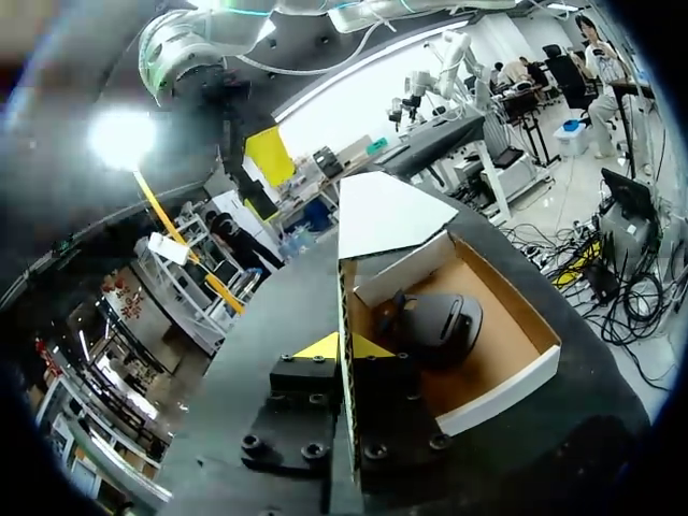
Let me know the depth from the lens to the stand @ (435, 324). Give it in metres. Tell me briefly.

Roughly 0.16 metres from the viewpoint.

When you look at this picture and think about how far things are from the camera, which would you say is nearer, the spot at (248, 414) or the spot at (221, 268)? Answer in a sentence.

It looks like the spot at (248, 414) is nearer.

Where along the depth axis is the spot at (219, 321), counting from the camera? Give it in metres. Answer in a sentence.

It's about 2.68 metres away.

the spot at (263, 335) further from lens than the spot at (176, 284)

No.

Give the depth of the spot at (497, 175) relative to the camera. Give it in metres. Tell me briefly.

Estimated at 1.21 metres.

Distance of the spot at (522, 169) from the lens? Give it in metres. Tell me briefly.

Depth: 1.25 metres.

